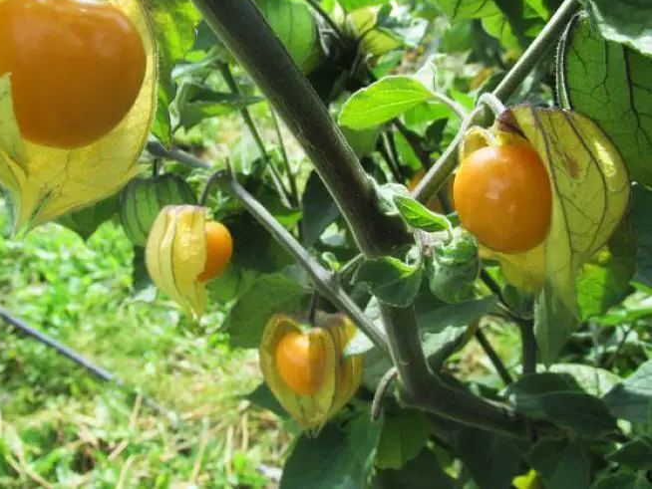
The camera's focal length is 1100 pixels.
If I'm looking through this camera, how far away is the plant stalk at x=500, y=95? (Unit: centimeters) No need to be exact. 21 cm.
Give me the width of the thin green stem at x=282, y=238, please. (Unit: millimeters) 3 mm.
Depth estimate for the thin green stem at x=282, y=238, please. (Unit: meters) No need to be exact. 0.27 m.
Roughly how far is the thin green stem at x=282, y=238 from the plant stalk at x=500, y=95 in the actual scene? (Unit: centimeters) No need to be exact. 8 cm.
